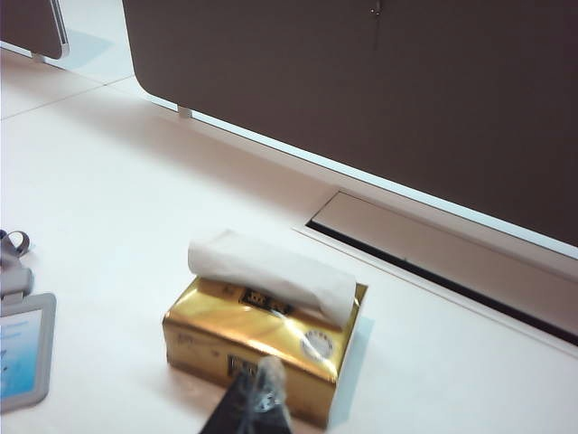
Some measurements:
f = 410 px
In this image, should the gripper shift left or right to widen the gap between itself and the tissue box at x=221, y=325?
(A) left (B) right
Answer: (B)
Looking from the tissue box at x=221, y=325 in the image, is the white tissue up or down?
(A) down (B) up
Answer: (B)
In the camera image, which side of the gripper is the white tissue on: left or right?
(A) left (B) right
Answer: (A)
